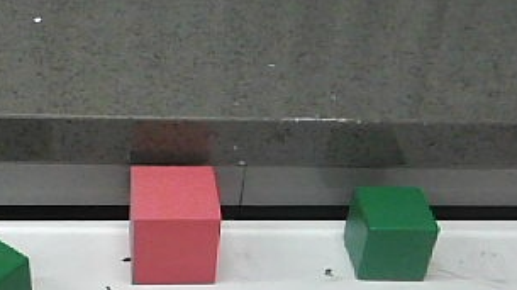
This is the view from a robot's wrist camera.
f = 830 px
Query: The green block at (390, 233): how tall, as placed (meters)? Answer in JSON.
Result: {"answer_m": 0.049}
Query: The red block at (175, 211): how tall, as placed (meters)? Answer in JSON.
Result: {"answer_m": 0.060}
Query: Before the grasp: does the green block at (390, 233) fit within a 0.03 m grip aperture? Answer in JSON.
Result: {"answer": false}
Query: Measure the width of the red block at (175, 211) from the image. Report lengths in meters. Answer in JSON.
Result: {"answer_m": 0.058}
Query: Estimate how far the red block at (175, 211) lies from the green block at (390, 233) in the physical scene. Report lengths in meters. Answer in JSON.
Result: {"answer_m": 0.148}
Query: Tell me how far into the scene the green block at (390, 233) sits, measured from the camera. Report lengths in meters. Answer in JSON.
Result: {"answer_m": 0.566}
